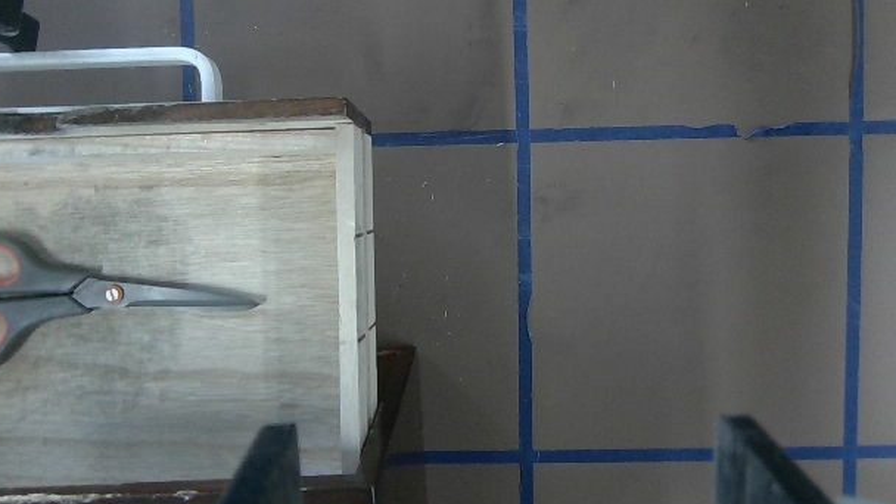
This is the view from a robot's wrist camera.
lateral offset of the scissors from the gripper fingers? A rough figure will do.
Answer: 10 in to the left to line up with the scissors.
What's the along-axis gap between the gripper tips and the scissors? A rough figure will do.
Answer: About 9 in, forward only.
